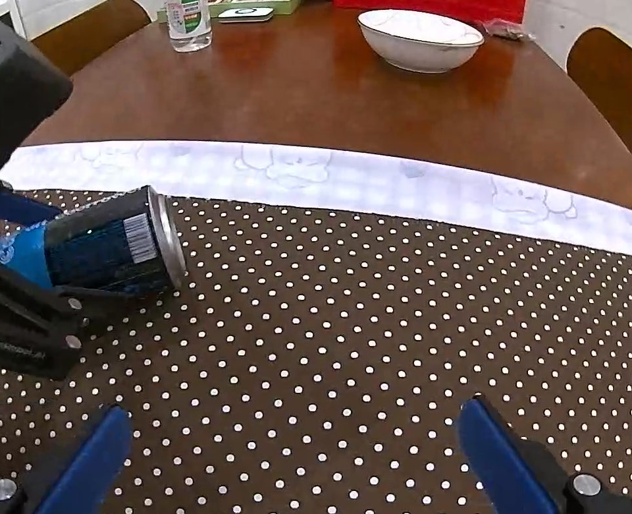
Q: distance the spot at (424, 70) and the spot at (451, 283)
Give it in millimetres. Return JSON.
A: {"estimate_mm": 345}
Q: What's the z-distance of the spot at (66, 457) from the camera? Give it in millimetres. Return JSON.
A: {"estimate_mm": 73}
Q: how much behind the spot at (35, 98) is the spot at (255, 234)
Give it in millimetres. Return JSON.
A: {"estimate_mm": 172}
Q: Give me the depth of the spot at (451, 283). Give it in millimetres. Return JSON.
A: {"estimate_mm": 243}
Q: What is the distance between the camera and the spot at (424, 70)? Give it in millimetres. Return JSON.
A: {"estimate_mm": 469}
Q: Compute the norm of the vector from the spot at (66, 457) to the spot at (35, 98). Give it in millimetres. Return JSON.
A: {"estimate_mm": 106}
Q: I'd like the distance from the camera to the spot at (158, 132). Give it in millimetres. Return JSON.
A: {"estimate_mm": 375}
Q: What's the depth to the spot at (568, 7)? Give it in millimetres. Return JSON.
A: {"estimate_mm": 759}
